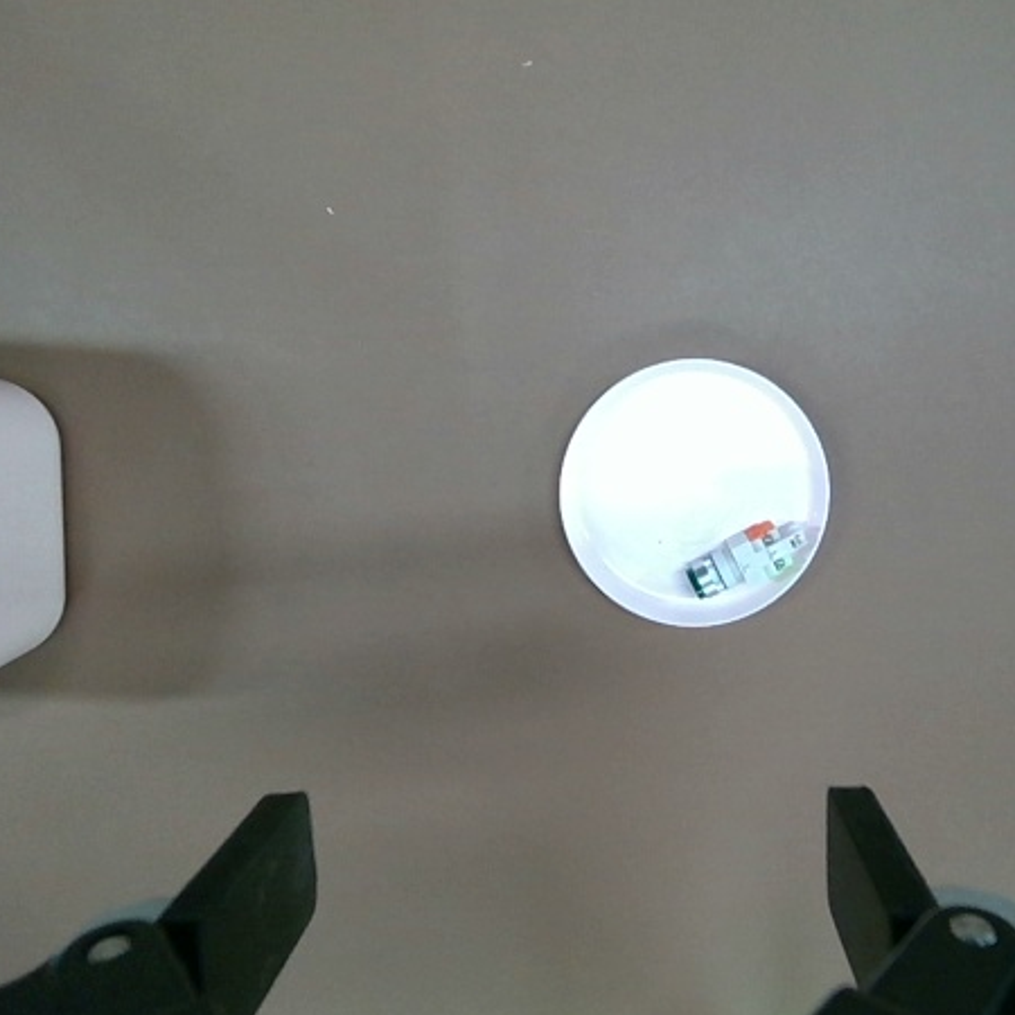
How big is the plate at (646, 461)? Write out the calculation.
Actual size: about 18.7 cm
Edge pixels: (560, 492), (831, 492)
Size in the image = 831 - 560 = 271 px
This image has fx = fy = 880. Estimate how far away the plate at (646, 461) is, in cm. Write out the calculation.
Depth = focal length * actual size / size in the image = 880 * 18.7 / 271 = 60.7 cm
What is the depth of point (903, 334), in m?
0.602
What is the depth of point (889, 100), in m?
0.584
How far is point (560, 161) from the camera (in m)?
0.593
